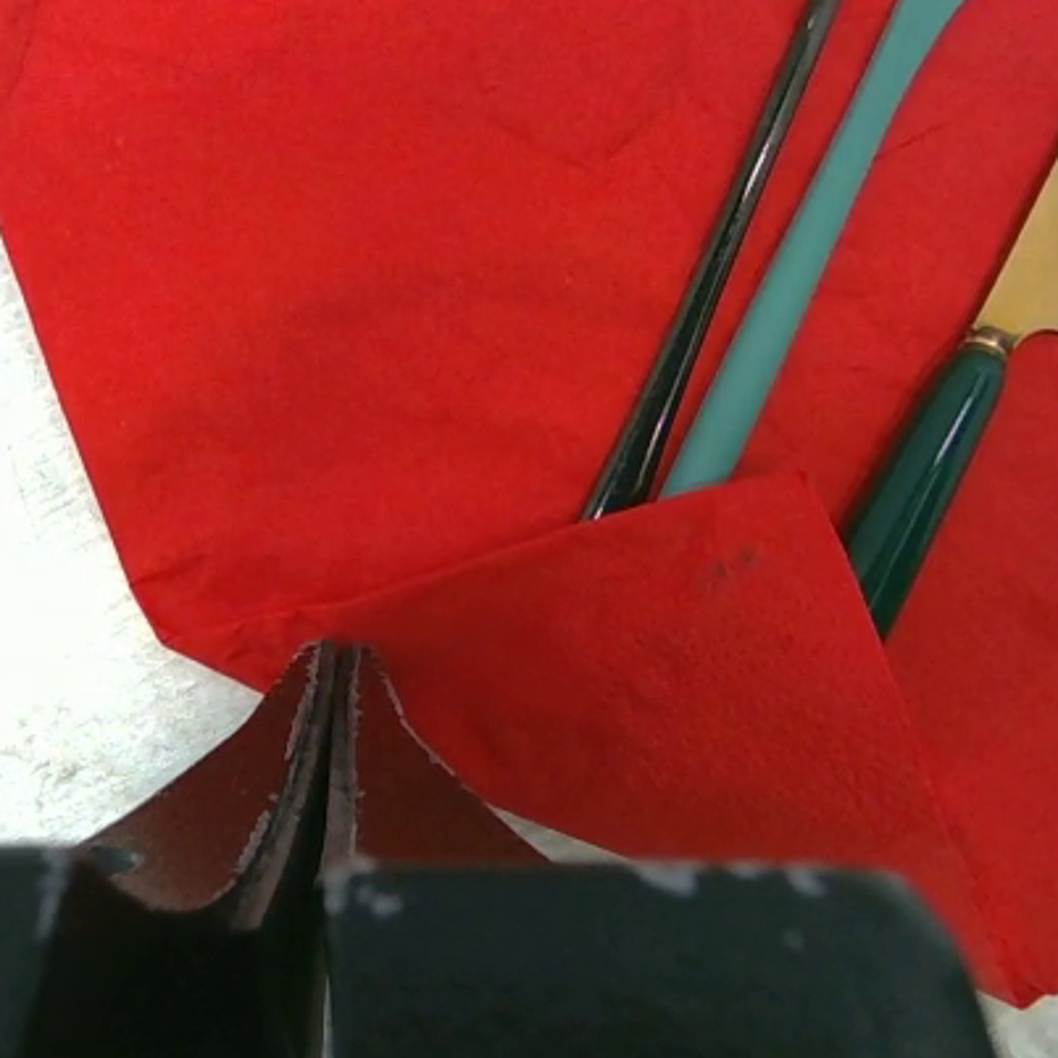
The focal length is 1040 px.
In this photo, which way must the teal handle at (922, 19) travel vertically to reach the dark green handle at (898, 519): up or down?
Down.
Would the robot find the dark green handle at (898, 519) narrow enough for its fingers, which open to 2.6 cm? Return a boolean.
True
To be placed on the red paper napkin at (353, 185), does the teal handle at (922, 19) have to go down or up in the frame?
Down.
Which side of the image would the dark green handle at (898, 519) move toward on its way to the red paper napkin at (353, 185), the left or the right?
Left.
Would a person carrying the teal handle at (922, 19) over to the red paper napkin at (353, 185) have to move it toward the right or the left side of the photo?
Left.
